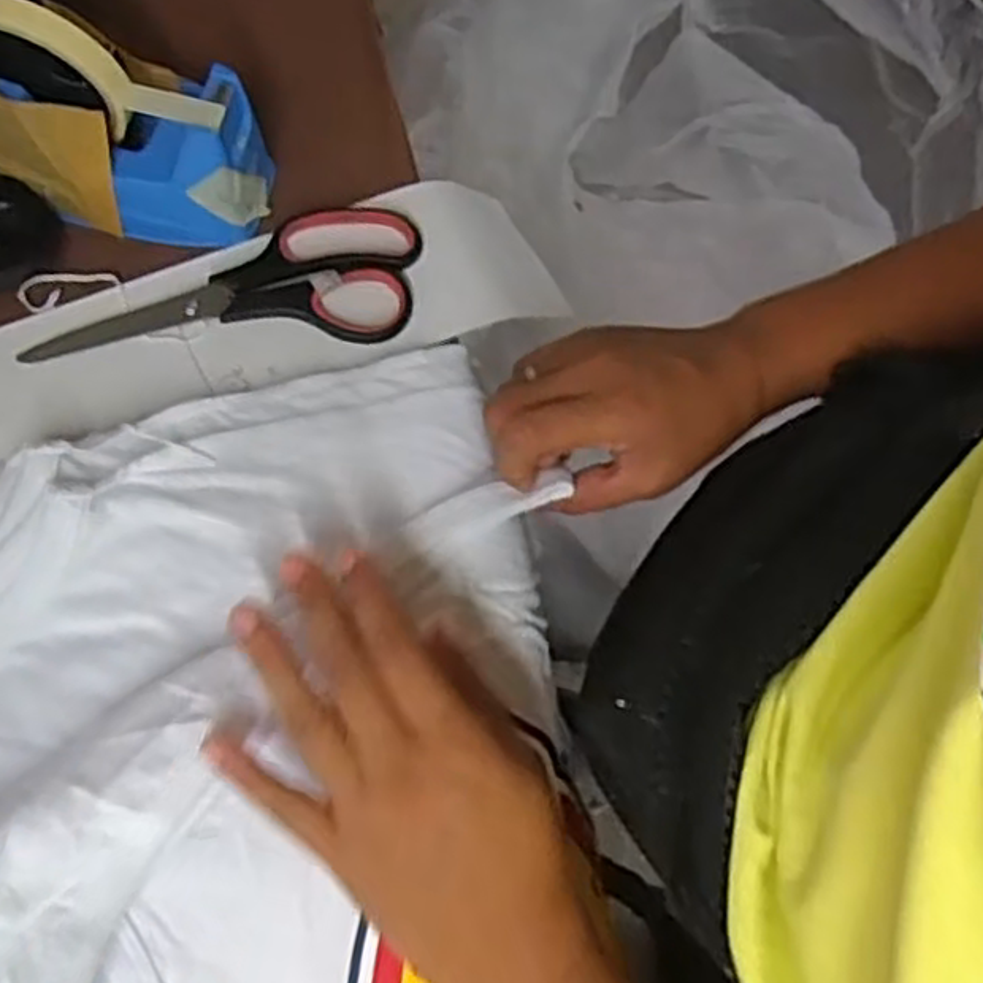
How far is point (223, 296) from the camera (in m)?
0.477
